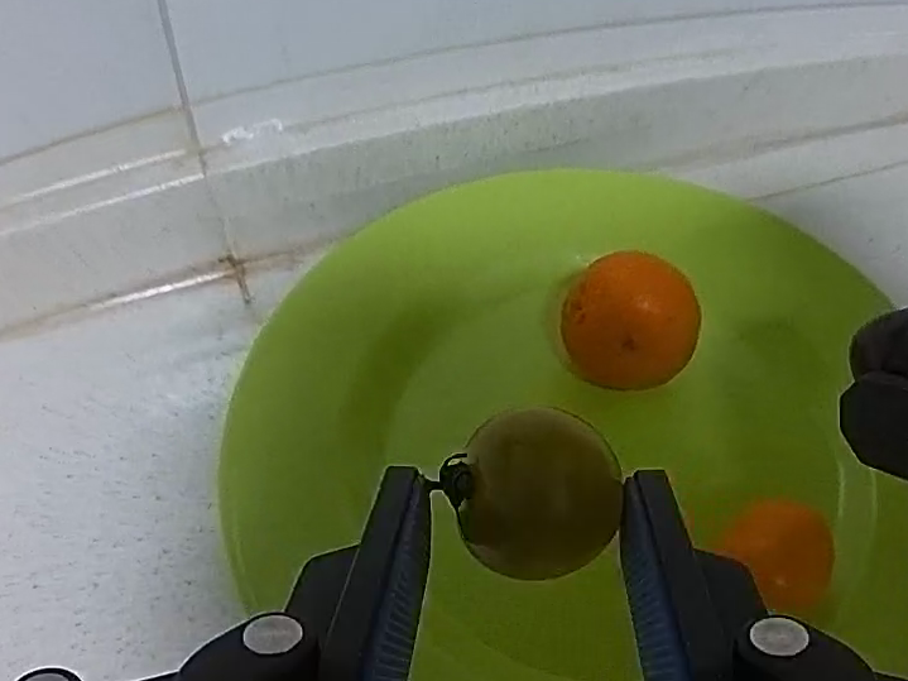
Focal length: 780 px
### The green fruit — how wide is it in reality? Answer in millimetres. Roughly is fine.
26 mm

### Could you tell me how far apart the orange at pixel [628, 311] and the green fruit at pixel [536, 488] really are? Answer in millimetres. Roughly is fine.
106 mm

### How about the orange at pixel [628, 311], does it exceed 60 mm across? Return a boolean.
False

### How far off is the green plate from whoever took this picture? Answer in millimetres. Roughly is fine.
243 mm

